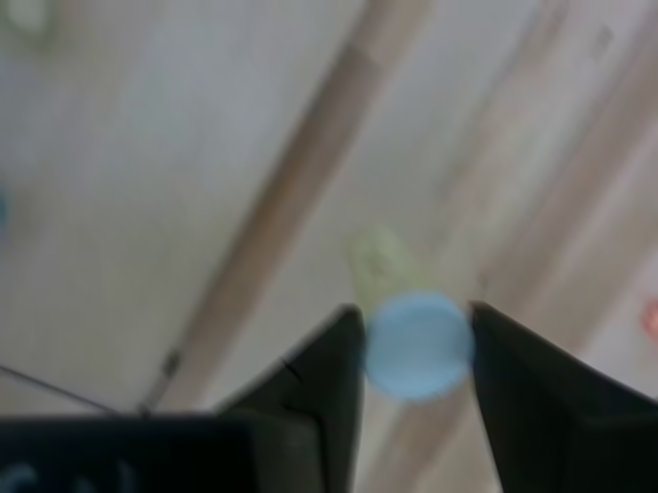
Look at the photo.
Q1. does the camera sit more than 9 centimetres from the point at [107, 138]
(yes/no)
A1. yes

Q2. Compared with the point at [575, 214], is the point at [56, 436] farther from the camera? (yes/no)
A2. no

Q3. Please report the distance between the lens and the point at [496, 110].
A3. about 21.0 centimetres

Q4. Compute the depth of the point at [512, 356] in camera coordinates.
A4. about 7.4 centimetres

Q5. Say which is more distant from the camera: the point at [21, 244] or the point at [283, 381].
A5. the point at [21, 244]

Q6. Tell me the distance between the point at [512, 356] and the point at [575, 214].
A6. about 18.3 centimetres

